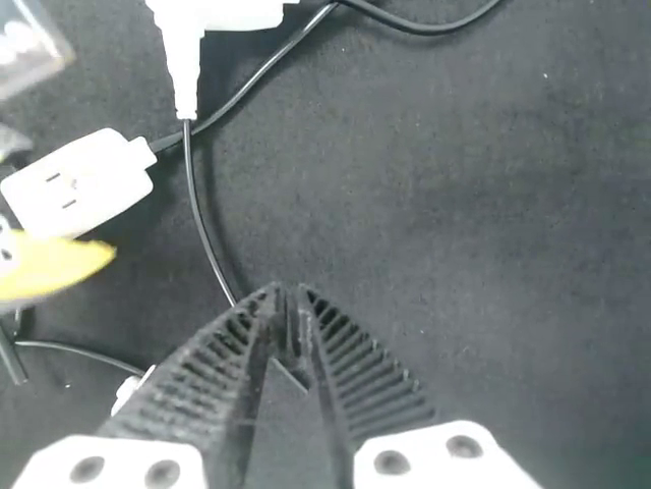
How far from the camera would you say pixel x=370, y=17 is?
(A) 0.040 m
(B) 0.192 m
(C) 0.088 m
(B) 0.192 m
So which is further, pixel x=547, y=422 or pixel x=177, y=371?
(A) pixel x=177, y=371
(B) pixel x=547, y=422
(B) pixel x=547, y=422
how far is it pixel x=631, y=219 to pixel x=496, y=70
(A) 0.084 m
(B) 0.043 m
(A) 0.084 m
